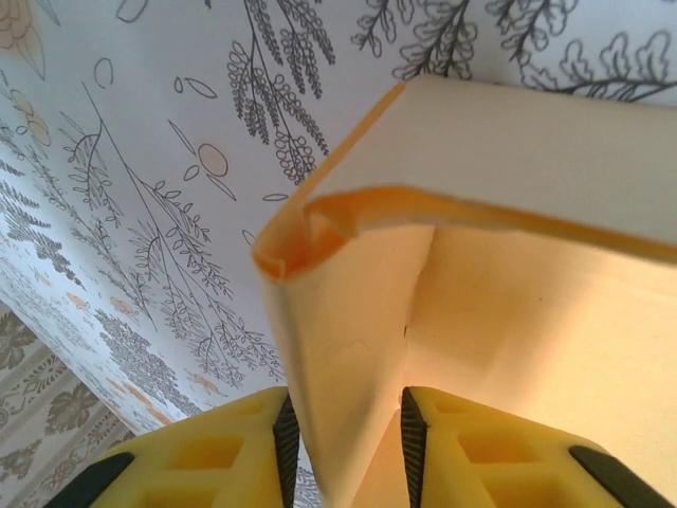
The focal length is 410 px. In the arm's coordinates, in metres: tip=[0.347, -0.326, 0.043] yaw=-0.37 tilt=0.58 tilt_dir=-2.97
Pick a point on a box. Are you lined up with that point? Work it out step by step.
Box: at (508, 319)
Spot straight below the gripper: (350, 405)
Error right in the picture ≈ 0.025 m
Error up in the picture ≈ 0.018 m
Picture right, in the arm's axes = (cos(yaw), sin(yaw)) = (cos(-0.37), sin(-0.37)) = (0.932, -0.362)
Picture up, in the arm's axes = (-sin(yaw), cos(yaw)) = (0.362, 0.932)
Move = error right × picture right + error up × picture up = 0.025 × (0.932, -0.362) + 0.018 × (0.362, 0.932) = (0.030, 0.008) m
New position = tip + move = (0.347, -0.326) + (0.030, 0.008) = (0.377, -0.318) m
Distance to move = √(0.030² + 0.008²) = 0.031 m
Lined up (within 0.02 m)? 0.031 ≥ 0.02, so no
